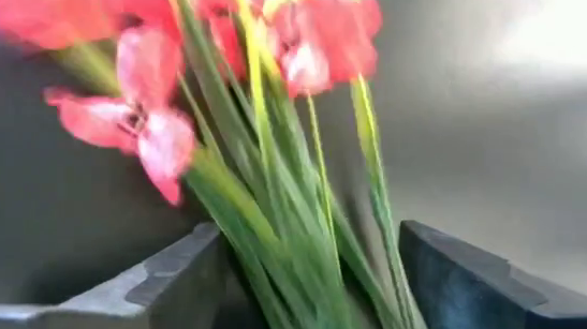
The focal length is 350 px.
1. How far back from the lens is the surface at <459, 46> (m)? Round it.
0.15
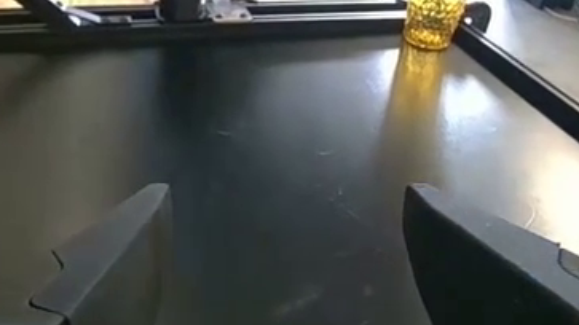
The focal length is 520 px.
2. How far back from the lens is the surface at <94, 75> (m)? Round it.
0.53
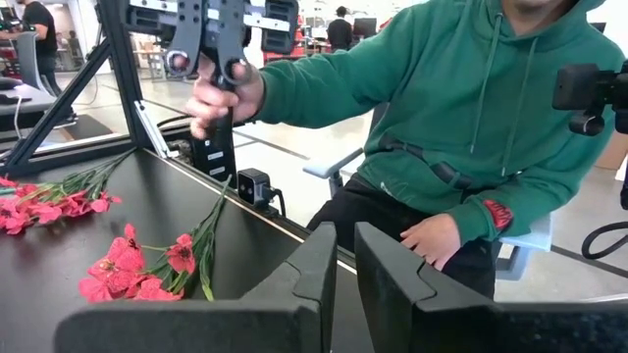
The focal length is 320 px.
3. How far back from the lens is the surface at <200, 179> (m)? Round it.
0.57
